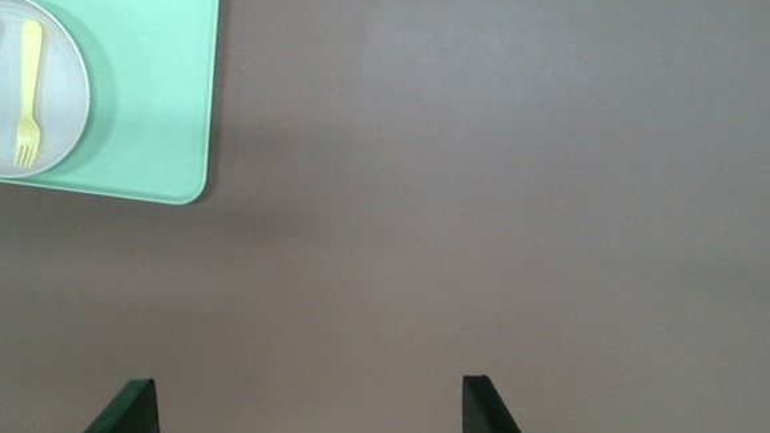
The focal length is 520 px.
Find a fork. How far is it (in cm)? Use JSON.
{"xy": [34, 32], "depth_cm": 55.2}
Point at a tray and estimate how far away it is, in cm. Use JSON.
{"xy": [137, 10], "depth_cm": 55.1}
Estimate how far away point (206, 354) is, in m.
0.633
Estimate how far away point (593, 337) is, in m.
0.608
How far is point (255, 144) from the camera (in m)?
0.577
